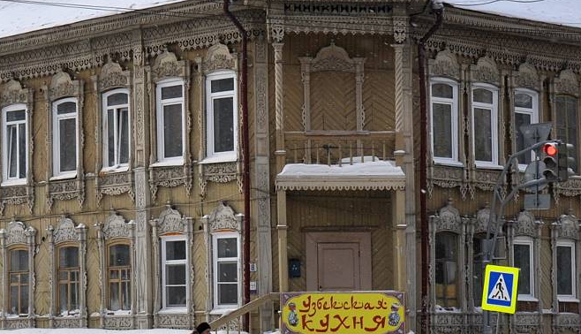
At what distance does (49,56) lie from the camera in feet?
128

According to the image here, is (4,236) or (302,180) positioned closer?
(302,180)

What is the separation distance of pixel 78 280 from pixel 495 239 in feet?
36.2

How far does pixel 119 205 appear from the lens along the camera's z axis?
37.6 metres

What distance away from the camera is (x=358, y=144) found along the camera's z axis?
3449cm

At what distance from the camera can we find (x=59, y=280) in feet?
128

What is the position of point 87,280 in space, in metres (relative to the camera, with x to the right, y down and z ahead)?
(-4.49, 2.51, 38.19)

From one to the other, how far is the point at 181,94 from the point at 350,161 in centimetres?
433

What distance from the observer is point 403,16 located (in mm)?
34396

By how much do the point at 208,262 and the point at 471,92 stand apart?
671 centimetres

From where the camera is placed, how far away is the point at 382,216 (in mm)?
34898

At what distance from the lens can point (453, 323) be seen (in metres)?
35.9

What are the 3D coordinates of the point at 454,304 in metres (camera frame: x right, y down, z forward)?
(3.45, 2.89, 36.27)

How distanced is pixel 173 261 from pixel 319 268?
352cm

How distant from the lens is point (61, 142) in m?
39.1

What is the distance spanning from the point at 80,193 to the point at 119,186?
4.22ft

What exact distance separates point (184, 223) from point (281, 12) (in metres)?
5.17

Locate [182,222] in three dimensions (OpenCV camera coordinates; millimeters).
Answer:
(-2272, 1159, 36221)

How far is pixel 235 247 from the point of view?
35.4 metres
